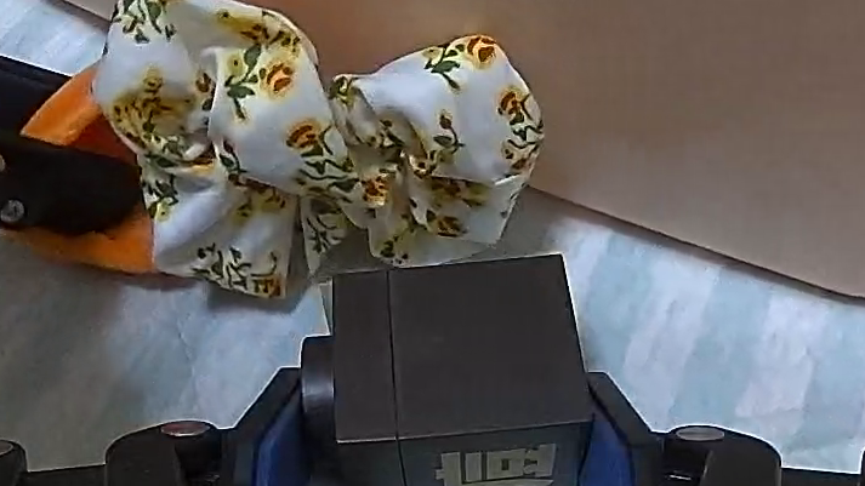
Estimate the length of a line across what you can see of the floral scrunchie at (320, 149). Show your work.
True span ≈ 7.1 cm
Edge pixels: (108, 121), (519, 191)
Span in pixels = √((519 - 108)² + (191 - 121)²) = 417 px
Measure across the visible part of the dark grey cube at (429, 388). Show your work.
True span ≈ 3.9 cm
Edge pixels: (309, 399), (588, 374)
Span in pixels = √((588 - 309)² + (399 - 374)²) = 280 px
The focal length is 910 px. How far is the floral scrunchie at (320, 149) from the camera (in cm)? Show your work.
Distance from the camera = focal length × true span / span in pixels = 910 × 7.1 / 417 = 15.5 cm
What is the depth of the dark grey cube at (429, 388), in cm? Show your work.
Distance from the camera = focal length × true span / span in pixels = 910 × 3.9 / 280 = 12.7 cm
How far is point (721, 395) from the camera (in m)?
0.163
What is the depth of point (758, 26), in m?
0.127
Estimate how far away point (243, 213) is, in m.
0.155
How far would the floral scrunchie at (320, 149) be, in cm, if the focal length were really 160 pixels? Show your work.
Distance from the camera = focal length × true span / span in pixels = 160 × 7.1 / 417 = 2.7 cm
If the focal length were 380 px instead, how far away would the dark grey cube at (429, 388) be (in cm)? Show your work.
Distance from the camera = focal length × true span / span in pixels = 380 × 3.9 / 280 = 5.3 cm
